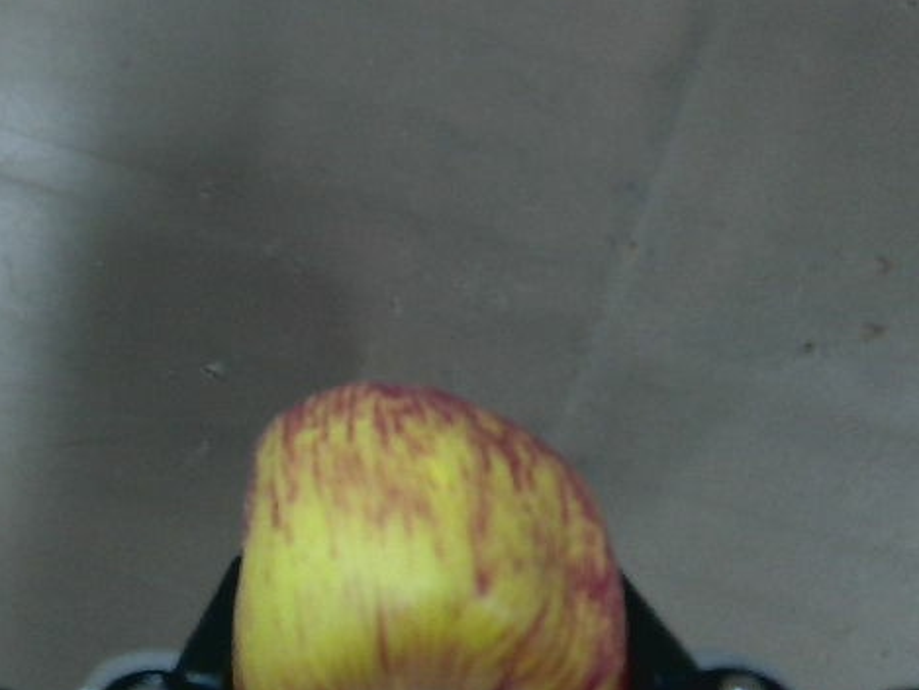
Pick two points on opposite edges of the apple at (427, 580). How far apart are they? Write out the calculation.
True size ≈ 5.0 cm
Edges: (240, 580), (620, 580)
Size in the image = 620 - 240 = 380 px
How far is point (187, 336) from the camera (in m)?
0.213
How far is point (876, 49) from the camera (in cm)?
18.8
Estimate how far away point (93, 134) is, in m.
0.203
